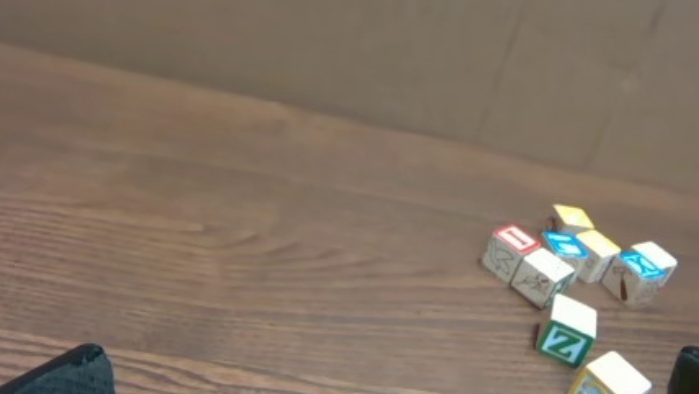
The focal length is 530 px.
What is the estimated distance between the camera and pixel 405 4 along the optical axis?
21.97 inches

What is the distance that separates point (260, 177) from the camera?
46.6 cm

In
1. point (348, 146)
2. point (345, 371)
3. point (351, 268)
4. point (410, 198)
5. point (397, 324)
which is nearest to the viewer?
point (345, 371)

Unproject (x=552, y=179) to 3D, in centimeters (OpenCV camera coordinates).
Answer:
(23.4, -2.1, 59.5)

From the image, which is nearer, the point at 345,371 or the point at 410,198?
the point at 345,371

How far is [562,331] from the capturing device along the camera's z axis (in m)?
0.337

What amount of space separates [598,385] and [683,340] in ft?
0.473

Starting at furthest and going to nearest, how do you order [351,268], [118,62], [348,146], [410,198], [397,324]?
1. [118,62]
2. [348,146]
3. [410,198]
4. [351,268]
5. [397,324]

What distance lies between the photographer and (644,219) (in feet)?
1.836

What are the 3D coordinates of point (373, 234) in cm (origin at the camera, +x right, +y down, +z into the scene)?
(2.0, 3.0, 42.9)

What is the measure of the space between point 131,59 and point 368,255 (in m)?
0.384

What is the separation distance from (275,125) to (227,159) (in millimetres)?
95

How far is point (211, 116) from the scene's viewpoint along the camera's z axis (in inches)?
21.39

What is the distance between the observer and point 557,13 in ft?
1.813

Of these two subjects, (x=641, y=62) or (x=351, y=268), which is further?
(x=641, y=62)

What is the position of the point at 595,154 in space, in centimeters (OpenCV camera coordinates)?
(30.3, -5.2, 63.2)

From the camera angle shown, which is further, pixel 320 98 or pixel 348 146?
pixel 320 98

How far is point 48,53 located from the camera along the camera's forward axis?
60.3 centimetres

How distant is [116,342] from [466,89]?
0.449 meters

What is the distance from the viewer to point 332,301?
355mm

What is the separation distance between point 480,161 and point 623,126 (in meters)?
0.183

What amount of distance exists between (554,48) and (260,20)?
1.063 feet

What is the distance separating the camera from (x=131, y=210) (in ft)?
1.284
